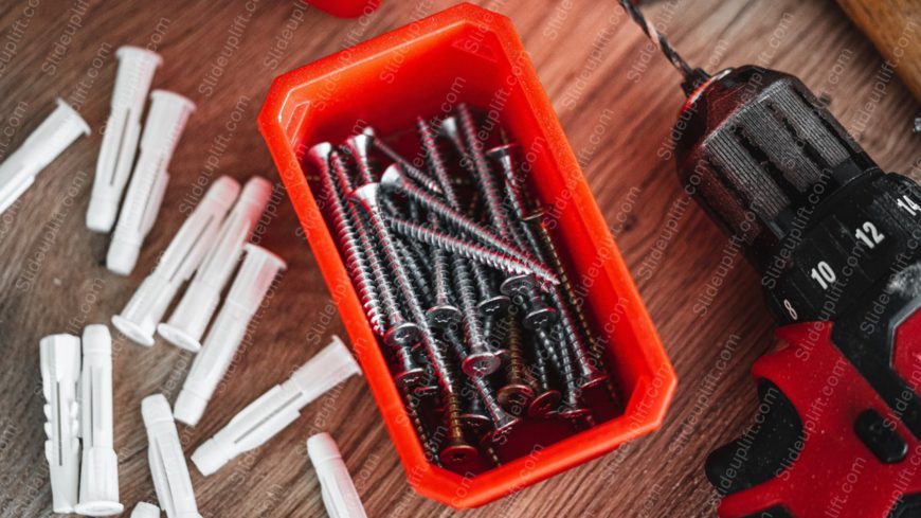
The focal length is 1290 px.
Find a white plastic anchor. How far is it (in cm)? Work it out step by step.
Pixel: (121, 135)
Edges: (97, 230), (140, 48)
Size in pixels = sqrt((140 - 97)^2 + (230 - 48)^2) = 187 px
Physical size ≈ 5.0 cm
Distance from the camera = focal length * physical size / size in pixels = 1290 * 5.0 / 187 = 34.5 cm
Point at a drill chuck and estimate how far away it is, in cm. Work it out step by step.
Pixel: (762, 153)
Edges: (690, 97), (826, 197)
Size in pixels = sqrt((826 - 690)^2 + (197 - 97)^2) = 169 px
Physical size ≈ 4.0 cm
Distance from the camera = focal length * physical size / size in pixels = 1290 * 4.0 / 169 = 30.5 cm
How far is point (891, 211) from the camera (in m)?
0.294
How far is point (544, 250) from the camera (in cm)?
33.1
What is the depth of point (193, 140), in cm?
35.0
